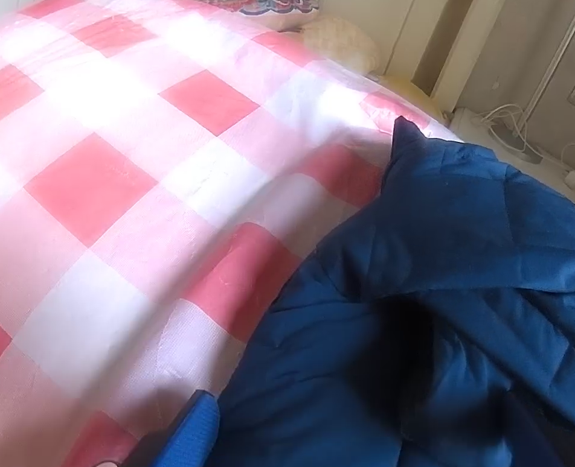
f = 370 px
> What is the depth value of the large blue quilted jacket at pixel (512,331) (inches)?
3.7 inches
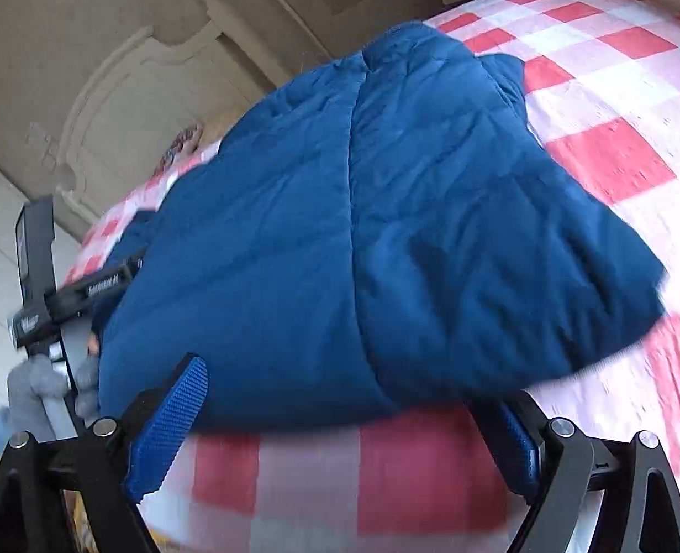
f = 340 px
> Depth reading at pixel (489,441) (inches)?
3.3 inches
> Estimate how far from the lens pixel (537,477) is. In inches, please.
2.3 inches
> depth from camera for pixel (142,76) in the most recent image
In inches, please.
40.5 inches
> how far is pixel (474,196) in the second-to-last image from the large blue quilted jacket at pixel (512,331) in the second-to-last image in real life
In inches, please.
2.5 inches
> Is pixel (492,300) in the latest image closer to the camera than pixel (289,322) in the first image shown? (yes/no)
Yes
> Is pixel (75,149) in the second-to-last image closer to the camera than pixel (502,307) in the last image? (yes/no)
No
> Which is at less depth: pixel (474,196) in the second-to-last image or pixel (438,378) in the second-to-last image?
Pixel (438,378) in the second-to-last image
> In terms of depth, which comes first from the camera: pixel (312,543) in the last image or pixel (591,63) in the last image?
Pixel (312,543) in the last image
